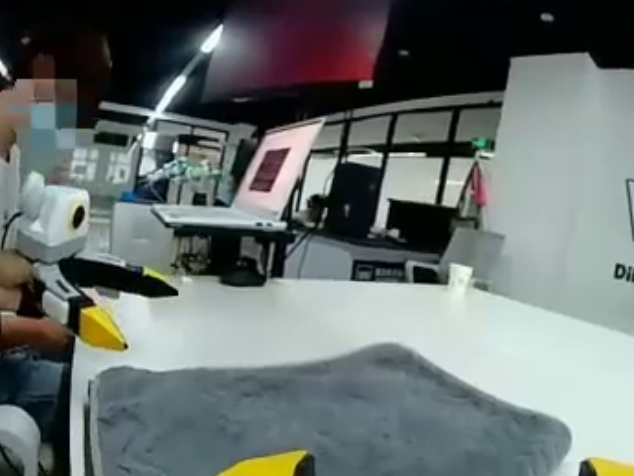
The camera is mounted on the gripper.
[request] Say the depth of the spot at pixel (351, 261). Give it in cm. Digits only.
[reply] 260.4
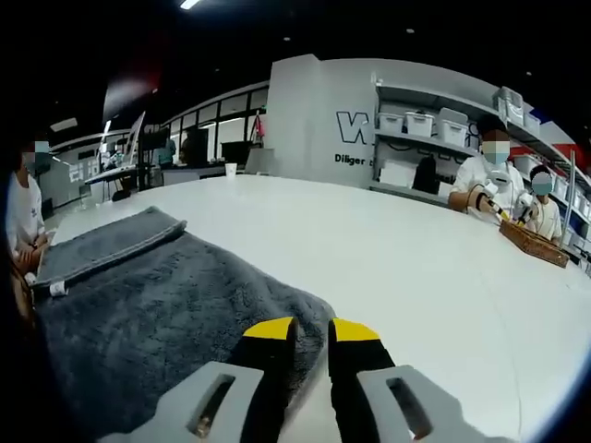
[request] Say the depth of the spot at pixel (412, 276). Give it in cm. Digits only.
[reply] 22.4
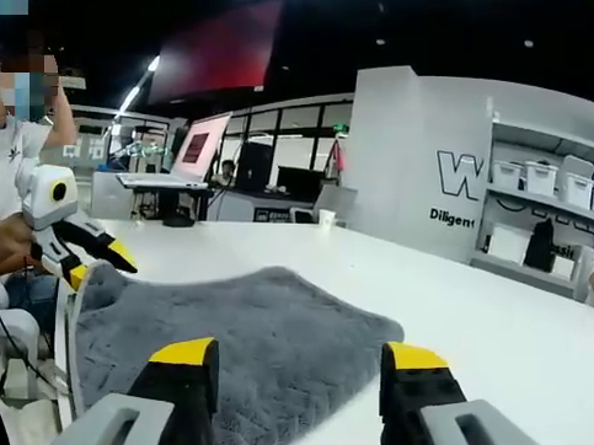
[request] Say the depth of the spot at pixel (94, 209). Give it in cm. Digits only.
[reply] 296.8
